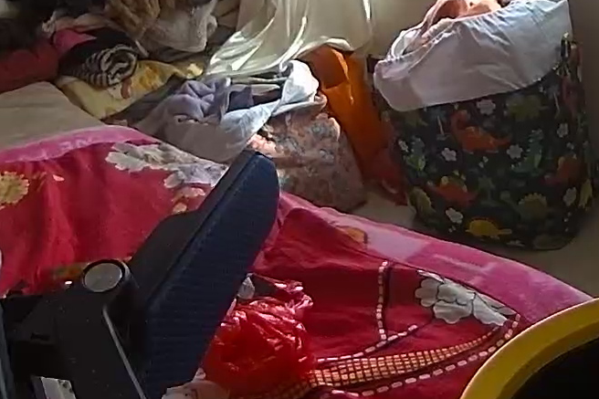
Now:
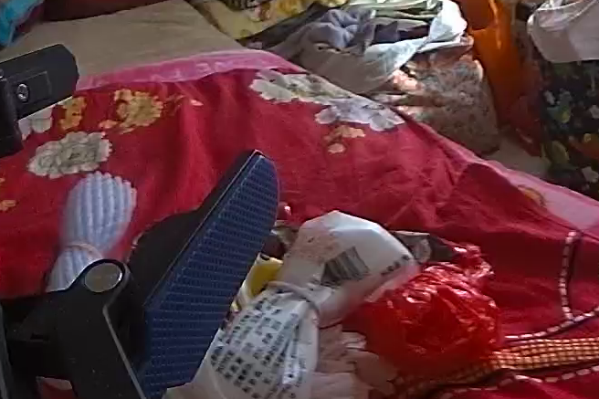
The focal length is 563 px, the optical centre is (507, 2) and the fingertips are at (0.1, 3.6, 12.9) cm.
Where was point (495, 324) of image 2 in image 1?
[304, 344]
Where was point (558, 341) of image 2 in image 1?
[373, 359]
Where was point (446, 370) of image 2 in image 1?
[266, 387]
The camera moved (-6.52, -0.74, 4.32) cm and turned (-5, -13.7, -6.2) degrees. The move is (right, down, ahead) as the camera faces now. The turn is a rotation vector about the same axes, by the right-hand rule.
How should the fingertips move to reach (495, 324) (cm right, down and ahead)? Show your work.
Same point in image 1: (304, 344)
Lens distortion: too large to triangulate
Depth by eye ≈ 27.1 cm
Right of the camera ≈ -0.7 cm
Down from the camera ≈ 17.6 cm
From the fingertips = (right, down, depth) - fingertips = (-0.7, 17.6, 27.1) - (0.1, 3.6, 12.9) = (-0.8, 14.0, 14.2) cm
If I closed now, would that point be between the fingertips? no
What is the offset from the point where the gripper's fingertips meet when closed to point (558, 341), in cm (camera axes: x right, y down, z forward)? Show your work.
Same point in image 1: (373, 359)
Lens distortion: too large to triangulate
Depth by eye ≈ 29.8 cm
Right of the camera ≈ 3.1 cm
Down from the camera ≈ 20.7 cm
From the fingertips = (right, down, depth) - fingertips = (3.1, 20.7, 29.8) - (0.1, 3.6, 12.9) = (3.0, 17.1, 16.9) cm
If I closed now, would that point be between the fingertips? no
